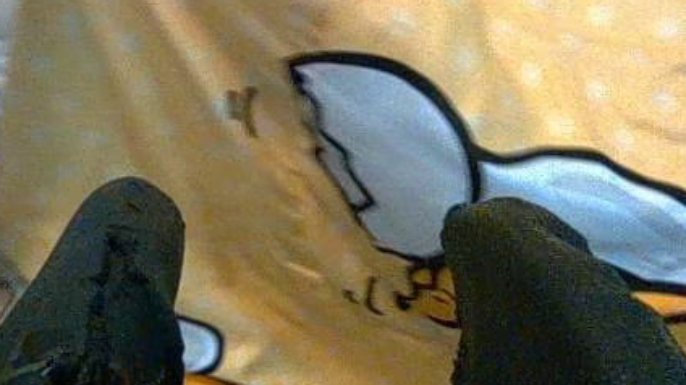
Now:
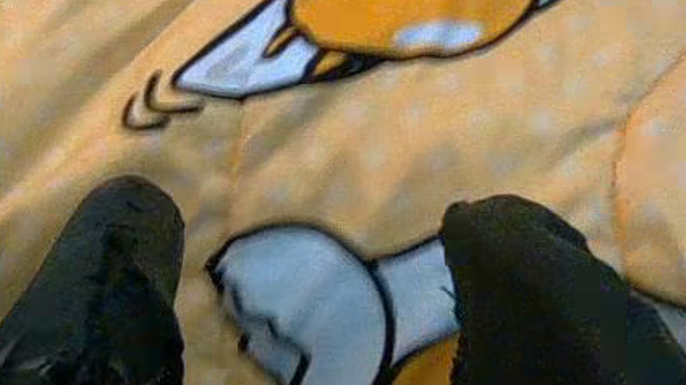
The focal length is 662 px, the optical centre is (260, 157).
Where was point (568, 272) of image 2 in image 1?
on the gripper
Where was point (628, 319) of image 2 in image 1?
on the gripper
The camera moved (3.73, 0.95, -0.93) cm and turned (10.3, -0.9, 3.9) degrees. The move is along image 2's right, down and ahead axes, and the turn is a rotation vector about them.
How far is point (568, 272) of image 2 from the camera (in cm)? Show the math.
Same point in image 1: it moves with the camera, so can't triangulate
Estimated depth ≈ 7.5 cm
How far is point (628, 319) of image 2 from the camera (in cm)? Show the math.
Same point in image 1: it moves with the camera, so can't triangulate
Estimated depth ≈ 6.7 cm
